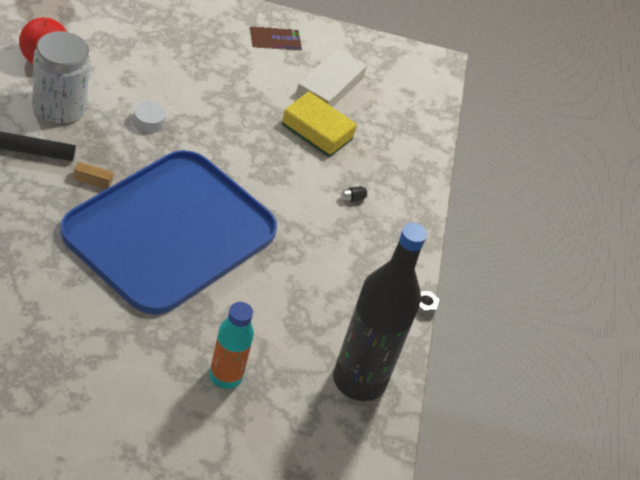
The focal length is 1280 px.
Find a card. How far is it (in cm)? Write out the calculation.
Location: (275, 38)
Edges: (251, 36), (300, 40)
Span in pixels = √((300 - 251)² + (40 - 36)²) = 49 px
Real span ≈ 8.4 cm
Distance from the camera = focal length × real span / span in pixels = 1280 × 8.4 / 49 = 219.4 cm
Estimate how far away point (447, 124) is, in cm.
212.1
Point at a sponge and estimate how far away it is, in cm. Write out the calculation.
Location: (319, 124)
Edges: (291, 105), (347, 143)
Span in pixels = √((347 - 291)² + (143 - 105)²) = 68 px
Real span ≈ 10.7 cm
Distance from the camera = focal length × real span / span in pixels = 1280 × 10.7 / 68 = 201.4 cm
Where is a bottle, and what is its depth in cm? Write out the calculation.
Location: (381, 321)
Edges: (357, 301), (412, 321)
Span in pixels = √((412 - 357)² + (321 - 301)²) = 59 px
Real span ≈ 7.4 cm
Distance from the camera = focal length × real span / span in pixels = 1280 × 7.4 / 59 = 160.5 cm
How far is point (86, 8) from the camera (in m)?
2.14
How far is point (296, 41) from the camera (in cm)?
218.6
